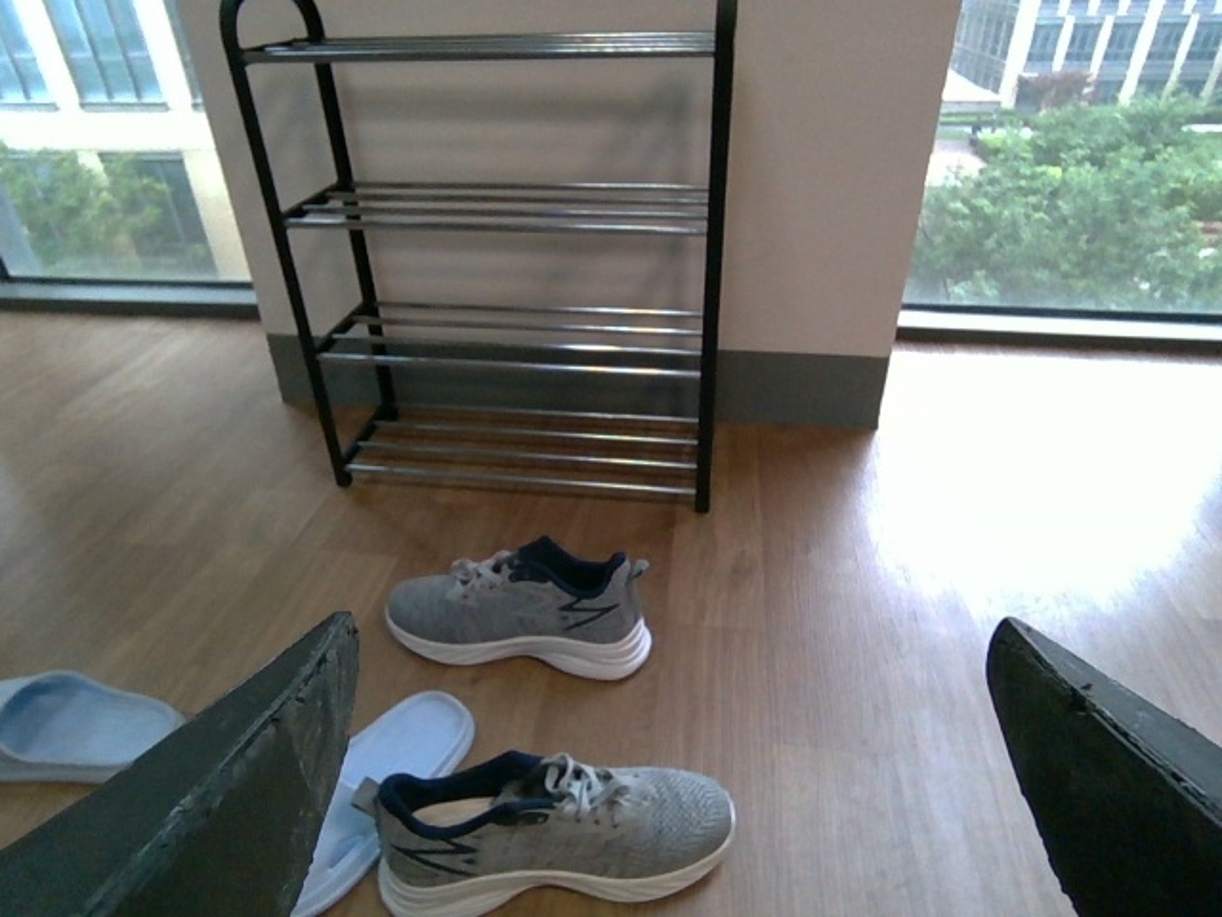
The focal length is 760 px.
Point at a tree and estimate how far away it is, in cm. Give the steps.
Pixel: (1089, 209)
Opposite edges: (1064, 107), (1064, 306)
Size in pixels = 306 - 107 = 199 px
True size: about 36.7 cm
Distance = focal length * true size / size in pixels = 760 * 36.7 / 199 = 140.2 cm
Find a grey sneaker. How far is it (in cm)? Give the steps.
Pixel: (541, 602)
Opposite edges: (394, 589), (643, 615)
Size in pixels = sqrt((643 - 394)^2 + (615 - 589)^2) = 250 px
True size: about 26.0 cm
Distance = focal length * true size / size in pixels = 760 * 26.0 / 250 = 79.0 cm
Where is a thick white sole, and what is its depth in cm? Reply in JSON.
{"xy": [592, 660], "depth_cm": 73.3}
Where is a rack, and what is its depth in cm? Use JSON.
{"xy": [379, 325], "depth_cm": 114.9}
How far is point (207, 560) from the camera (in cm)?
91.0
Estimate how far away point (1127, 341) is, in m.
1.412
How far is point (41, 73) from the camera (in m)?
1.552
